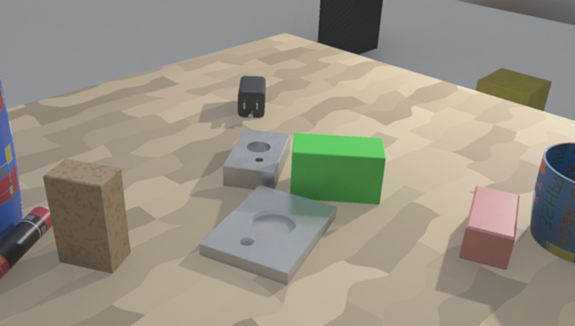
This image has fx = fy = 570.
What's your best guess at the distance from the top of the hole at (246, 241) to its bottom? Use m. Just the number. 0.004
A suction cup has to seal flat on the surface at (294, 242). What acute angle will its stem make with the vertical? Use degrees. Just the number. 0
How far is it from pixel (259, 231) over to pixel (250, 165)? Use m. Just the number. 0.075
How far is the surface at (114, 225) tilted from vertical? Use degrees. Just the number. 0
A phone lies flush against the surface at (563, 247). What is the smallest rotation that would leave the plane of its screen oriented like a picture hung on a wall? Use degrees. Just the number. 10
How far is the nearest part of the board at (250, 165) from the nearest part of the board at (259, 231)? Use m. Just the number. 0.007
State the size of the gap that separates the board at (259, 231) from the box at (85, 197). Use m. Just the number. 0.048
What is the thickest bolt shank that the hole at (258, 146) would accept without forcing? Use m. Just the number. 0.021
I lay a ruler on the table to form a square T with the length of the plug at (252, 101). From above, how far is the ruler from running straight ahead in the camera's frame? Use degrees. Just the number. 89
